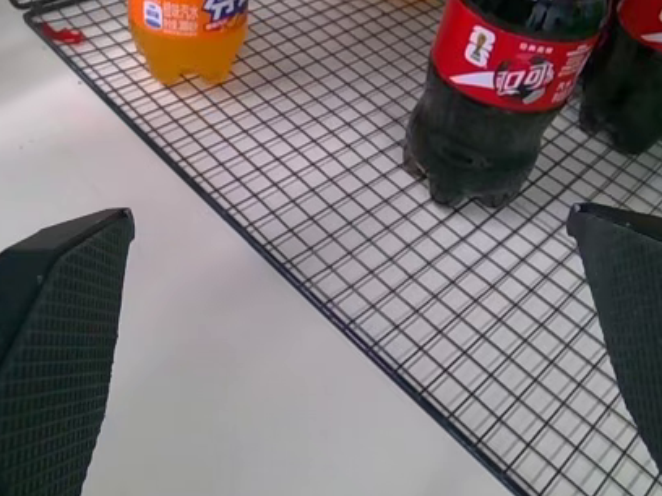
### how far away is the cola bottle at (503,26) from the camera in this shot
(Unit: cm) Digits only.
23.6

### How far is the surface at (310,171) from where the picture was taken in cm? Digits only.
31.1

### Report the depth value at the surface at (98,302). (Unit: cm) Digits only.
8.4

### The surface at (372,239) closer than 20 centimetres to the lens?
No

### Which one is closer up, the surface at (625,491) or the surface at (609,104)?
surface at (625,491)

